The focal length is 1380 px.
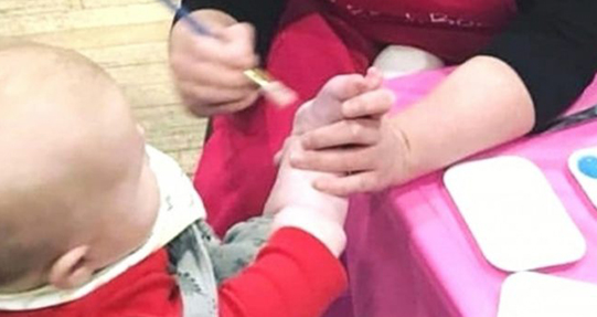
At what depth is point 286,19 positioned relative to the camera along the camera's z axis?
4.22 feet

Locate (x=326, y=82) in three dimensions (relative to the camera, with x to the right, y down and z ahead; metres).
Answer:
(0.02, -0.07, 1.22)

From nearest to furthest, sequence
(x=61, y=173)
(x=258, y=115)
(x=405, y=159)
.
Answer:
1. (x=61, y=173)
2. (x=405, y=159)
3. (x=258, y=115)

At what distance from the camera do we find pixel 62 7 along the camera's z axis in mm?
2160

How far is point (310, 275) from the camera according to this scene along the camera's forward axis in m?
0.97

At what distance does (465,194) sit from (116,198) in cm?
27

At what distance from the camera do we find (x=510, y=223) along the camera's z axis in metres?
0.98

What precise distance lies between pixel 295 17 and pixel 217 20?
9cm

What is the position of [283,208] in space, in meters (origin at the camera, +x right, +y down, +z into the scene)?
(-0.01, 0.04, 1.03)

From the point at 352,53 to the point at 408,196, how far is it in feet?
0.90

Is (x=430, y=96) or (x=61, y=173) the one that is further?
(x=430, y=96)

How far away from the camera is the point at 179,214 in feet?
3.17

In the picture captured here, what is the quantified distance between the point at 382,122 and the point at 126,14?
119 cm

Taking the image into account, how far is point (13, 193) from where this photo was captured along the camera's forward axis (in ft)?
2.73

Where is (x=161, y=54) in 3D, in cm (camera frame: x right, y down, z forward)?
(-21, -16, 209)

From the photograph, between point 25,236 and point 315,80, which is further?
point 315,80

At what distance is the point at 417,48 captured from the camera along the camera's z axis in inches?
48.9

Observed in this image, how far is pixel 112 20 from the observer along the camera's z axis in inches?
84.3

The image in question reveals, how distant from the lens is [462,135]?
1.03m

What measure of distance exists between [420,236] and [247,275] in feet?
0.42

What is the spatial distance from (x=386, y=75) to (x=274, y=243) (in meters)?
0.27

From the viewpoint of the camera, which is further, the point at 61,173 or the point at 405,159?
the point at 405,159

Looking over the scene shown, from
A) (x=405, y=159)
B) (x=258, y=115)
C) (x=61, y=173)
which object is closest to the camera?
(x=61, y=173)
